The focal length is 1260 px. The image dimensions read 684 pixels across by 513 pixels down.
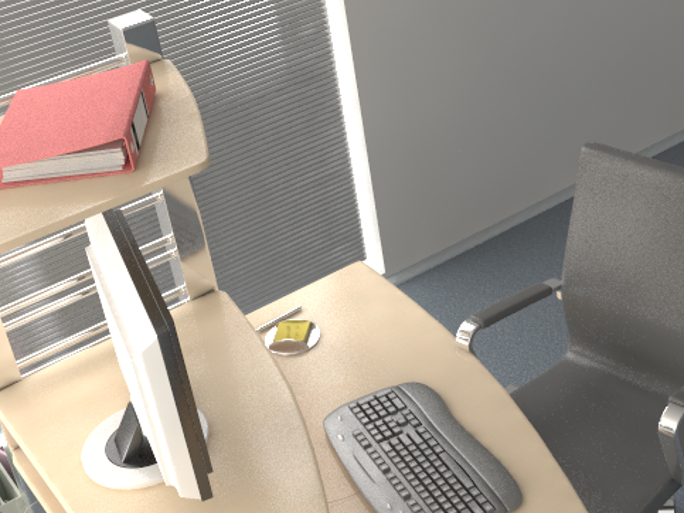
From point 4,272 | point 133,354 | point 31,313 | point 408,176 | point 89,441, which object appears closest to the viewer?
point 133,354

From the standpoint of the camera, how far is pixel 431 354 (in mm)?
2892

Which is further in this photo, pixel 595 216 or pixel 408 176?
pixel 408 176

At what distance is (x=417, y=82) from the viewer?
4156 millimetres

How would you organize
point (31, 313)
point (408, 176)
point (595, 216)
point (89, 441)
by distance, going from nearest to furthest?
point (89, 441) → point (31, 313) → point (595, 216) → point (408, 176)

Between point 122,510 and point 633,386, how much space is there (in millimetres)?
1296

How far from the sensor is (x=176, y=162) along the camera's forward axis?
2.25m

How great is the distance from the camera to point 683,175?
2.78 m

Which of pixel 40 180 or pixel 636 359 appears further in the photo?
pixel 636 359

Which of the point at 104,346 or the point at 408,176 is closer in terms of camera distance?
the point at 104,346

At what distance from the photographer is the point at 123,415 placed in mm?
2529

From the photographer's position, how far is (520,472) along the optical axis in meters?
2.53

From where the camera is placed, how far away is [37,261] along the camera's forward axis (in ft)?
12.3

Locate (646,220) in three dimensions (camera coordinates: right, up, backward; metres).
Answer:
(0.71, 0.08, -2.87)

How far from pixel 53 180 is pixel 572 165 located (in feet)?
9.33

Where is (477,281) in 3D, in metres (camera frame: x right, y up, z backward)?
(0.48, -0.09, -4.38)

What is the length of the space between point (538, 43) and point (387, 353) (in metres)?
1.85

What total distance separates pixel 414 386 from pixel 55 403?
29.5 inches

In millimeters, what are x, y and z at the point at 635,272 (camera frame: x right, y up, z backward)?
(689, -40, -2909)

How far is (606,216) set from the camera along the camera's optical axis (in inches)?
116

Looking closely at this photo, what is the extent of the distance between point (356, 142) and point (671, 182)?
158 centimetres

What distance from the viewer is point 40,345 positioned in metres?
3.87

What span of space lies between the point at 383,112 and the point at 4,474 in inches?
62.2
